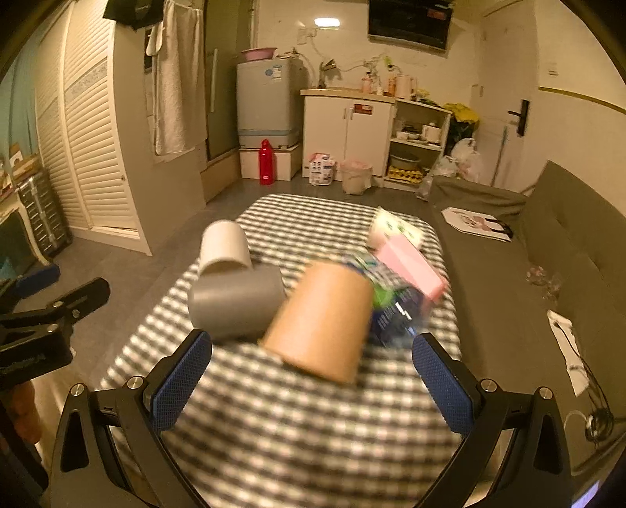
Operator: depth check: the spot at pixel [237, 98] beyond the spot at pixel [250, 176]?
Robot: Nope
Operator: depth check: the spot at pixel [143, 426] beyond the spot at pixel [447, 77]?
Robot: Nope
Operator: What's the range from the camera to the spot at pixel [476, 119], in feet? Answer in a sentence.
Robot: The range from the camera to the spot at pixel [476, 119] is 4.8 feet.
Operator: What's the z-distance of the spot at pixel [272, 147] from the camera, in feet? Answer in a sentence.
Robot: The spot at pixel [272, 147] appears at a camera distance of 6.1 feet.
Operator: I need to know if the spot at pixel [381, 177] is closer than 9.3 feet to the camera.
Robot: Yep
